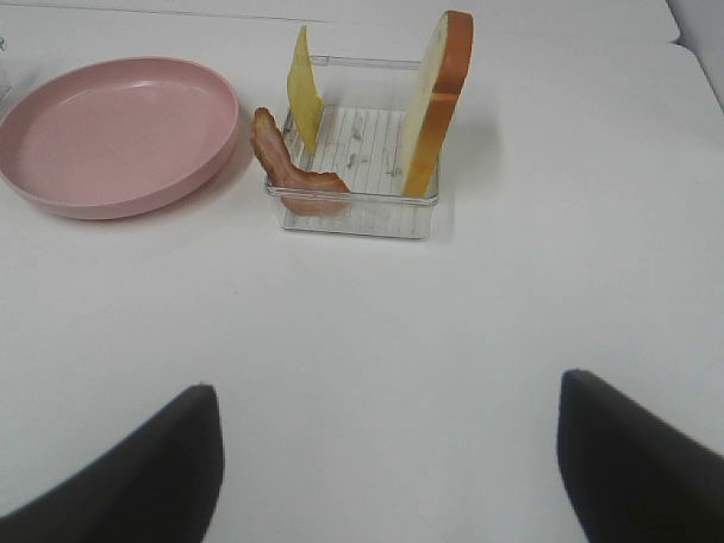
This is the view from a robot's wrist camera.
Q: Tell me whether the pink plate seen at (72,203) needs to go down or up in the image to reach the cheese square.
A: Up.
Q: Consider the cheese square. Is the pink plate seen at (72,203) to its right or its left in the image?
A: Left.
